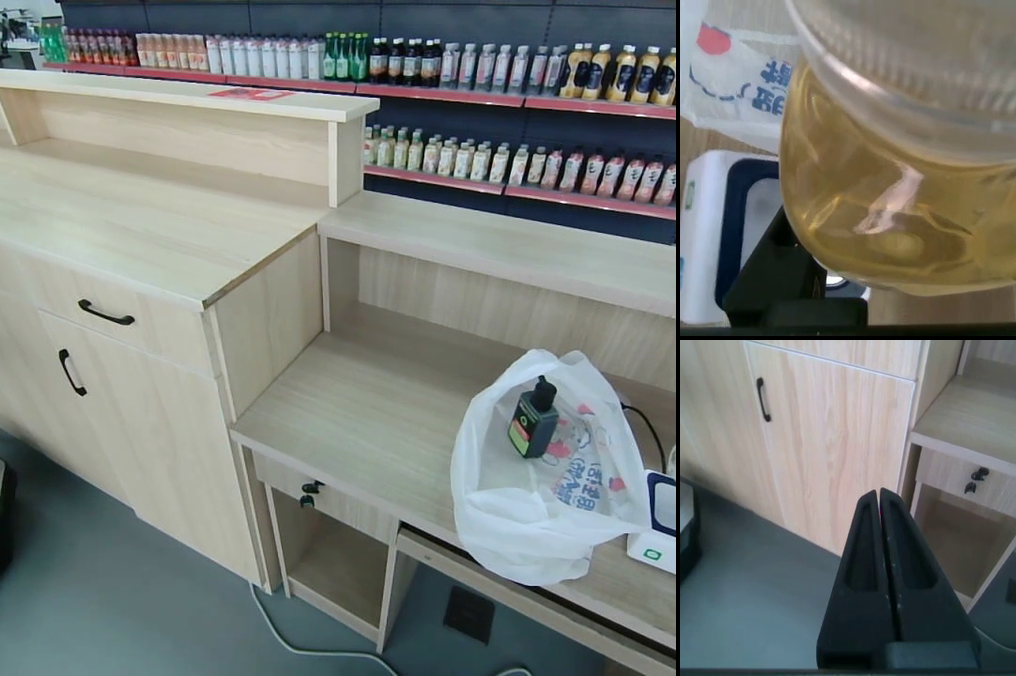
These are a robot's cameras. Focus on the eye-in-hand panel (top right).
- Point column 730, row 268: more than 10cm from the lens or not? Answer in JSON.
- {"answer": true}
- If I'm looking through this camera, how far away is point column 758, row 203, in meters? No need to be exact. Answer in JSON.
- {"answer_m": 0.19}
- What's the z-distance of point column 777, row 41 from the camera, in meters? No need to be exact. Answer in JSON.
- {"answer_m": 0.28}
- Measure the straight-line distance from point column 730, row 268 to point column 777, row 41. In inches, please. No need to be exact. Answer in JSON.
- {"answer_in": 8}
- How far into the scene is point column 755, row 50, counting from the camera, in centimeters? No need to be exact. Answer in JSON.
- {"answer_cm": 27}
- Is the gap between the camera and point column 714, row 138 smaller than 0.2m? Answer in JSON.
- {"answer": false}
